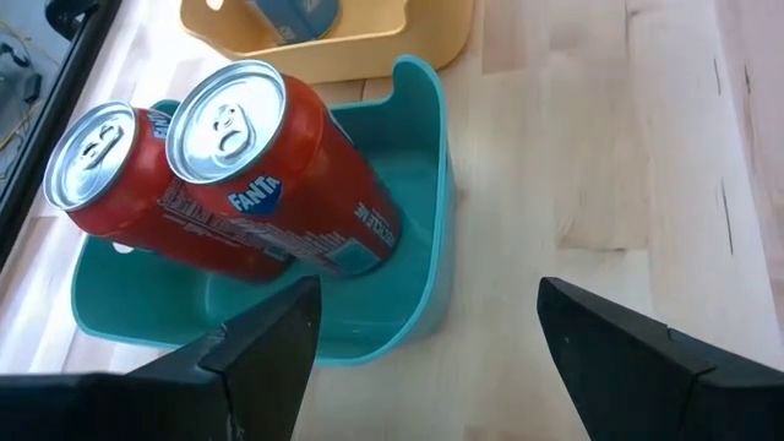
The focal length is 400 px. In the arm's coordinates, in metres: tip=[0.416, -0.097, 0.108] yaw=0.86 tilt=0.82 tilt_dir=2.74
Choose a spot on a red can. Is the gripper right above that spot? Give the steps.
Red can: at (262, 154)
Where the gripper would land: (482, 346)
Offset right in the picture ~ -0.056 m
Offset up in the picture ~ 0.051 m
Picture right, in the arm's axes = (cos(yaw), sin(yaw)) = (cos(0.86), sin(0.86)) = (0.652, 0.758)
Picture up, in the arm's axes = (-sin(yaw), cos(yaw)) = (-0.758, 0.652)
Move = offset right * picture right + offset up * picture up = -0.056 * (0.652, 0.758) + 0.051 * (-0.758, 0.652) = (-0.075, -0.009) m
New position = tip + move = (0.416, -0.097) + (-0.075, -0.009) = (0.341, -0.106) m
Distance to move = sqrt((-0.075)**2 + (-0.009)**2) = 0.076 m
Lined up (within 0.02 m)? 0.076 >= 0.02, so no
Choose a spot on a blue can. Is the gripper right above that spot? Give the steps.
Blue can: at (303, 18)
Where the gripper would land: (482, 346)
Offset right in the picture ~ -0.110 m
Offset up in the picture ~ 0.243 m
Picture right, in the arm's axes = (cos(yaw), sin(yaw)) = (cos(0.86), sin(0.86)) = (0.652, 0.758)
Picture up, in the arm's axes = (-sin(yaw), cos(yaw)) = (-0.758, 0.652)
Move = offset right * picture right + offset up * picture up = -0.110 * (0.652, 0.758) + 0.243 * (-0.758, 0.652) = (-0.256, 0.075) m
New position = tip + move = (0.416, -0.097) + (-0.256, 0.075) = (0.160, -0.022) m
Distance to move = sqrt((-0.256)**2 + 0.075**2) = 0.267 m
Lined up (within 0.02 m)? 0.267 >= 0.02, so no
